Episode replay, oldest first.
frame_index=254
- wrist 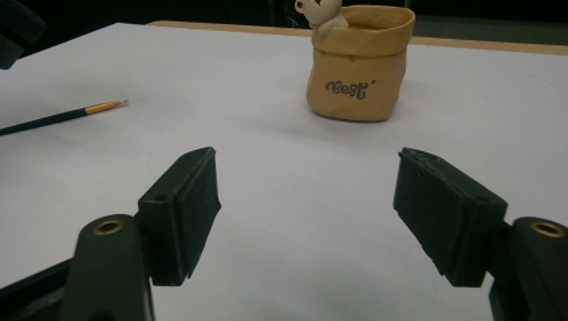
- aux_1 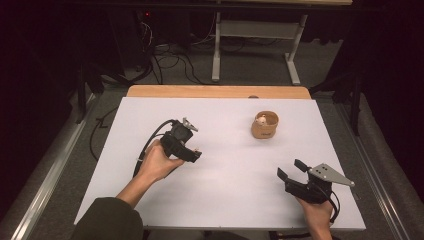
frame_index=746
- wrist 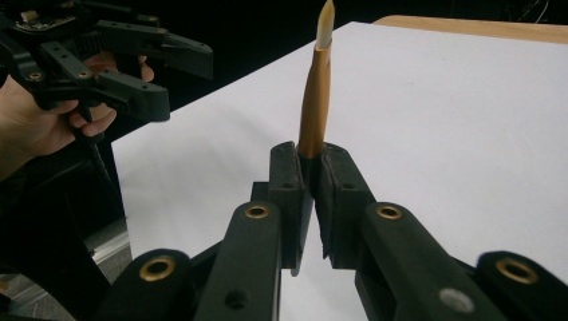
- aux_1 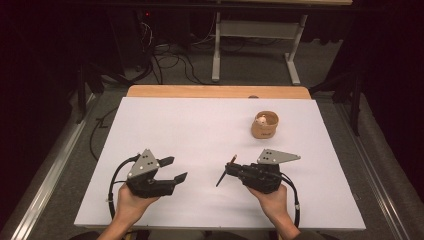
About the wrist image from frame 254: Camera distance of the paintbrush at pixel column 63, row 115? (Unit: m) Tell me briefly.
About 0.304 m.

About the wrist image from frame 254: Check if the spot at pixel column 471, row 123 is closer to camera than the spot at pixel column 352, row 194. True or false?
False

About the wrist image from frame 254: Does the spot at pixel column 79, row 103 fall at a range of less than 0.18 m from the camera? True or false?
False

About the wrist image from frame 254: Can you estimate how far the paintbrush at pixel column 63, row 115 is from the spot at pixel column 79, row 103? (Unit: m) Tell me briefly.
Looks like 0.035 m.

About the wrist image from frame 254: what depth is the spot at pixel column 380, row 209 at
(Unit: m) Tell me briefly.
Depth: 0.178 m.

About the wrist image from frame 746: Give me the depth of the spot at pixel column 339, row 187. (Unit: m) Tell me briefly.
Estimated at 0.078 m.

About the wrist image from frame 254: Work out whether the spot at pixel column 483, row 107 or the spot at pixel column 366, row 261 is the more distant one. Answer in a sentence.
The more distant is the spot at pixel column 483, row 107.

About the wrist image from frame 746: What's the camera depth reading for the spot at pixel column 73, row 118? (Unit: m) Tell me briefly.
Depth: 0.243 m.

